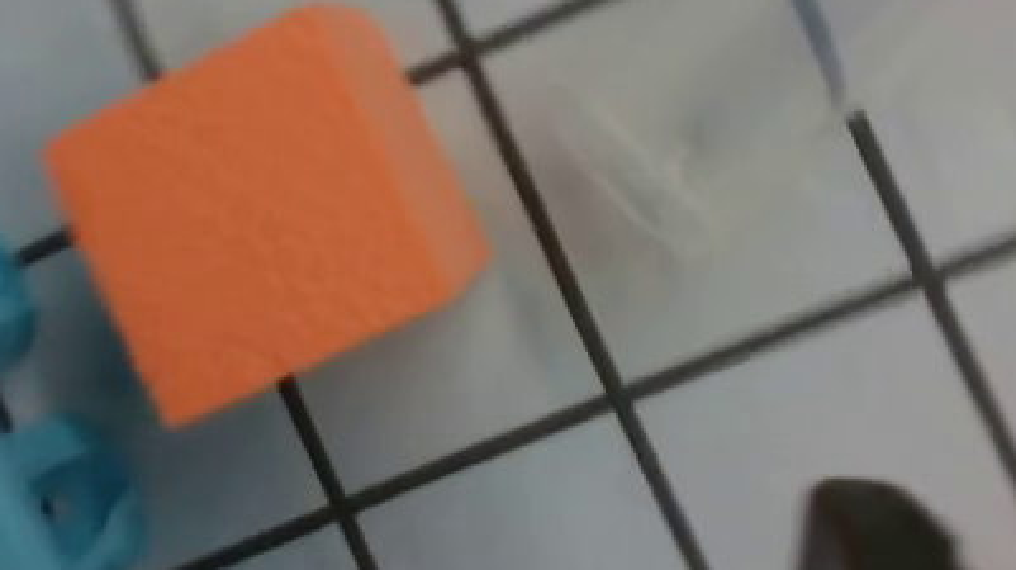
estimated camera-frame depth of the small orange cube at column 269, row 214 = 162 millimetres
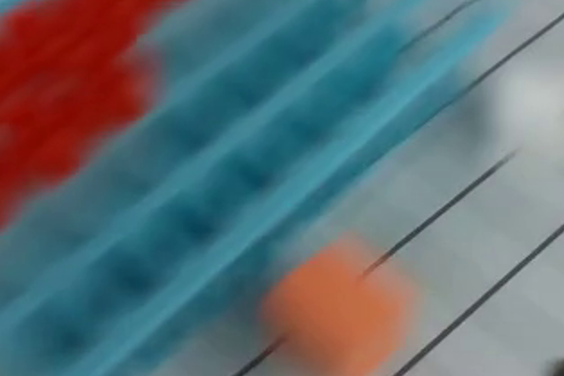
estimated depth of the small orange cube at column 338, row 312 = 377 millimetres
